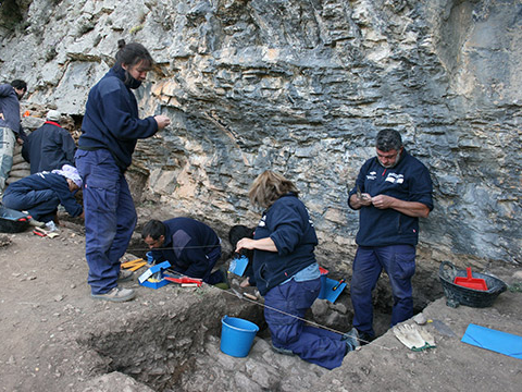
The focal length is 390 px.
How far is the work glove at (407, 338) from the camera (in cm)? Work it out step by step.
Opposite edges: (402, 324), (418, 350)
True span across the view ≈ 22.0 cm
Span in the image = √((418 - 402)² + (350 - 324)²) = 31 px
Depth = focal length · true span / span in the image = 390 · 22.0 / 31 = 276.8 cm
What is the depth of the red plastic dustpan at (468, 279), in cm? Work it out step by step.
Opposite edges: (453, 282), (486, 282)
True span across the view ≈ 28.9 cm
Span in the image = 486 - 453 = 33 px
Depth = focal length · true span / span in the image = 390 · 28.9 / 33 = 341.5 cm
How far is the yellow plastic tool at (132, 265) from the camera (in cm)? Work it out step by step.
Opposite edges: (121, 268), (146, 261)
True span across the view ≈ 28.5 cm
Span in the image = √((146 - 121)² + (268 - 261)²) = 26 px
Depth = focal length · true span / span in the image = 390 · 28.5 / 26 = 427.5 cm
